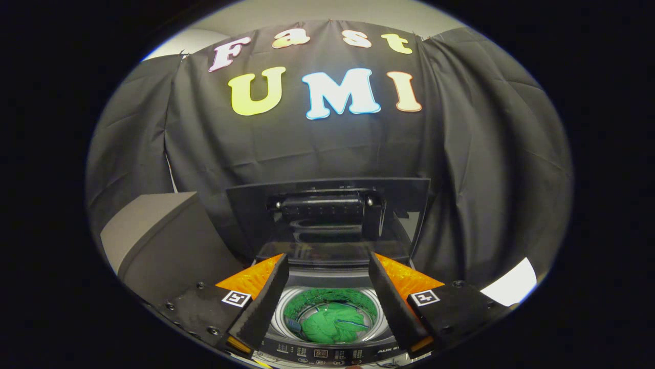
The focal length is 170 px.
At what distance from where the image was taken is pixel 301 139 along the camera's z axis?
76.3 cm

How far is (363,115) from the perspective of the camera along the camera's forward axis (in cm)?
73.5

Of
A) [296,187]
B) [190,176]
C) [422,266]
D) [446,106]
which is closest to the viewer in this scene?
[296,187]

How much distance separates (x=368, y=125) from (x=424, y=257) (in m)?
1.005

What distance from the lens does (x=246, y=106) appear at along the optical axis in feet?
2.245

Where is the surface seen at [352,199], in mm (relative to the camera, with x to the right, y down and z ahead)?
(32, 13, 258)

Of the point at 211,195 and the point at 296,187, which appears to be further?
the point at 211,195

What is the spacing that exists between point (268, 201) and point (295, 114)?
0.637m

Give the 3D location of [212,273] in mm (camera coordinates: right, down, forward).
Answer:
(-254, 200, 247)

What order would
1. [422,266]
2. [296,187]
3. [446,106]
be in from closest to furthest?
[296,187]
[446,106]
[422,266]

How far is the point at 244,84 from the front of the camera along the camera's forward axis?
63.3 cm

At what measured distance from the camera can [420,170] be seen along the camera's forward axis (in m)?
0.873

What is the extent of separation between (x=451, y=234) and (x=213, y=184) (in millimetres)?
1405

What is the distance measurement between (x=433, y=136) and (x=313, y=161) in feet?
2.241

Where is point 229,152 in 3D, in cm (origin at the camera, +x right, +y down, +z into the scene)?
(-54.3, -23.8, 75.0)

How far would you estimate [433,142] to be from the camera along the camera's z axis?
2.564ft

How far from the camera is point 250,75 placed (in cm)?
61.5

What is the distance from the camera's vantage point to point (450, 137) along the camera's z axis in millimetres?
652

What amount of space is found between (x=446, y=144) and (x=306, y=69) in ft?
2.778

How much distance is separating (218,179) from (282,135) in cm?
45.8

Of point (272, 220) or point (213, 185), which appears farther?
point (213, 185)

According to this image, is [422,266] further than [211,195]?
Yes

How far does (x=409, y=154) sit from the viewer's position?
32.68 inches
